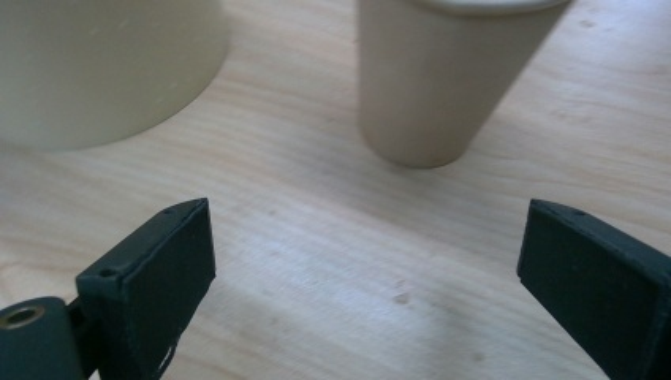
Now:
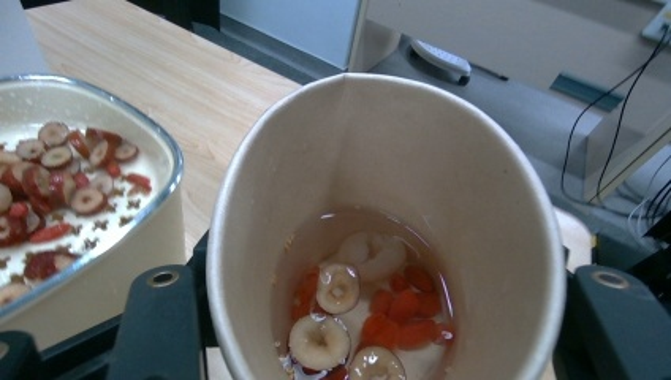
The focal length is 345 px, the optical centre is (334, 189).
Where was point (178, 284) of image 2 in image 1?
on the gripper
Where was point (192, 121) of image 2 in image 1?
out of view
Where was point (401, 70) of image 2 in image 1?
out of view
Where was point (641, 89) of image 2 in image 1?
out of view
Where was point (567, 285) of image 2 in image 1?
on the gripper
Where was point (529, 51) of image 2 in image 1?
out of view
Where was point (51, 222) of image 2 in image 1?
out of view
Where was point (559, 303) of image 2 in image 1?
moved
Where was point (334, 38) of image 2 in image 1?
out of view
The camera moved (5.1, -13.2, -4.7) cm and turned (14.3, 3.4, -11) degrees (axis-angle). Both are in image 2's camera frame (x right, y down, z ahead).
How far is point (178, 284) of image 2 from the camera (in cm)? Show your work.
In image 1: it moves with the camera, so can't triangulate
Estimated depth ≈ 6.6 cm
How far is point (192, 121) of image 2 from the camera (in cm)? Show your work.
In image 1: out of view, so can't triangulate
Estimated depth ≈ 39.5 cm
